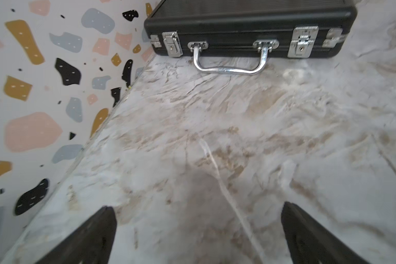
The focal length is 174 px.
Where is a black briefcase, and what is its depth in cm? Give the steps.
Location: (249, 8)
Edge pixels: (148, 36), (353, 1)
Size in the image = √((353 − 148)² + (36 − 1)²) = 208 px
Physical size ≈ 28.6 cm
Distance from the camera = focal length × physical size / size in the image = 174 × 28.6 / 208 = 23.9 cm
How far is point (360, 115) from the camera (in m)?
0.191
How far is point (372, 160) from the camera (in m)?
0.163
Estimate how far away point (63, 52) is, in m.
0.261
